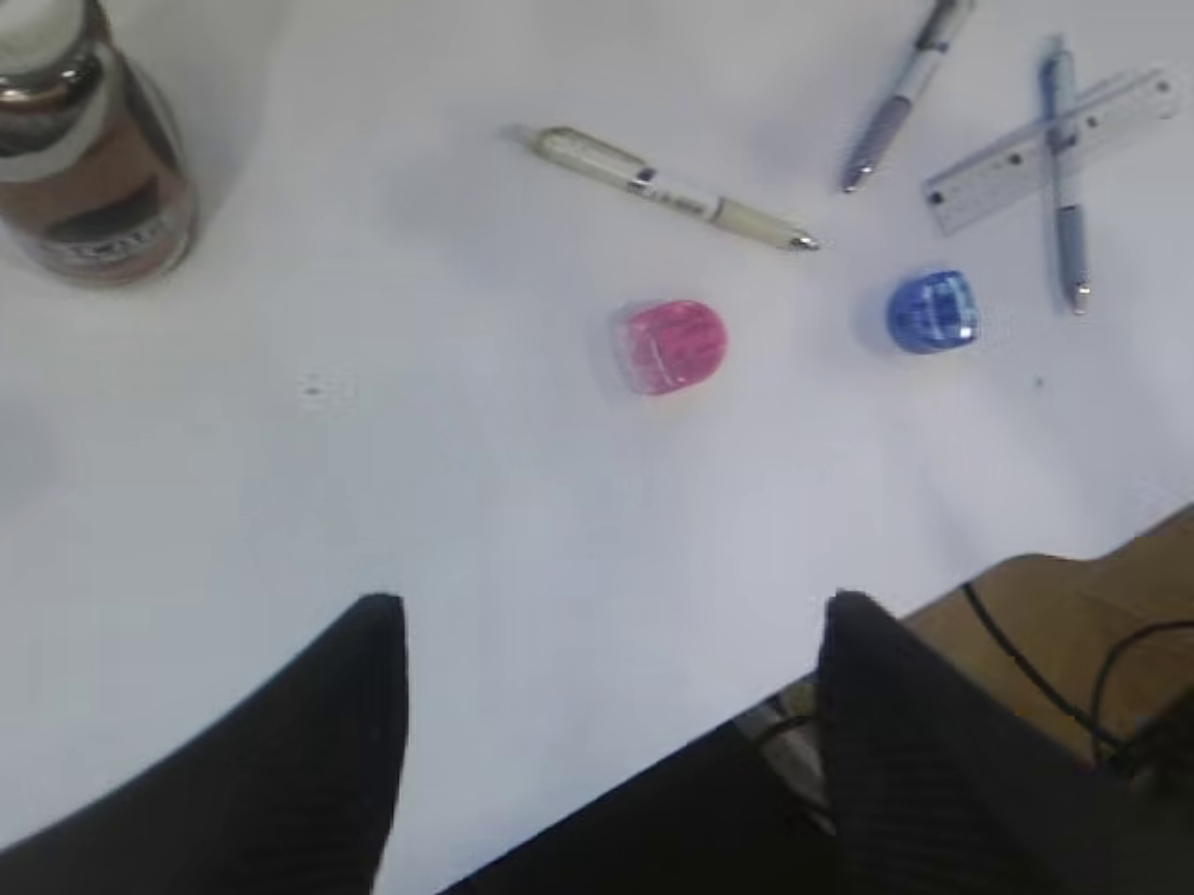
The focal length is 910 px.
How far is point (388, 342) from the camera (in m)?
0.360
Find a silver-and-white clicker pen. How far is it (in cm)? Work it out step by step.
Position in the image: (573, 150)
Endpoints: (530, 132), (817, 247)
Apparent span = √((817 - 530)² + (247 - 132)²) = 309 px
Actual span ≈ 14.0 cm
Depth = focal length · actual span / apparent span = 910 · 14.0 / 309 = 41.2 cm
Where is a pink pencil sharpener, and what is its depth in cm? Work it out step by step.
Position in the image: (674, 344)
Endpoints: (623, 360), (724, 332)
Apparent span = √((724 - 623)² + (360 - 332)²) = 105 px
Actual span ≈ 4.4 cm
Depth = focal length · actual span / apparent span = 910 · 4.4 / 105 = 38.1 cm
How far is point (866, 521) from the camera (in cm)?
42.4
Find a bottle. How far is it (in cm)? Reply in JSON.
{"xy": [97, 194], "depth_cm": 24.8}
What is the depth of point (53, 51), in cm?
19.3
